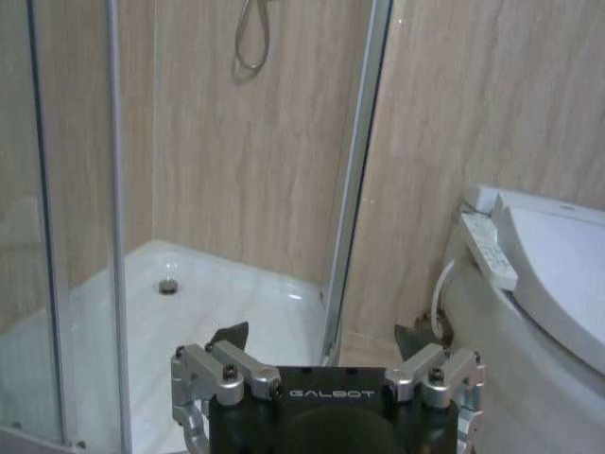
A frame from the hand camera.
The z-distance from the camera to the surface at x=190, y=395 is 17.9cm.
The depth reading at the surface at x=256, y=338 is 107.7cm.
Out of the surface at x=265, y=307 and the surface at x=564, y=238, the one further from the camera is the surface at x=265, y=307.
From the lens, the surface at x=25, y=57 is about 47.7cm away.
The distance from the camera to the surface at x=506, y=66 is 112.2cm.
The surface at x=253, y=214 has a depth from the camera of 132.0cm.
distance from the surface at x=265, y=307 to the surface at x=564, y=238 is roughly 96.8cm
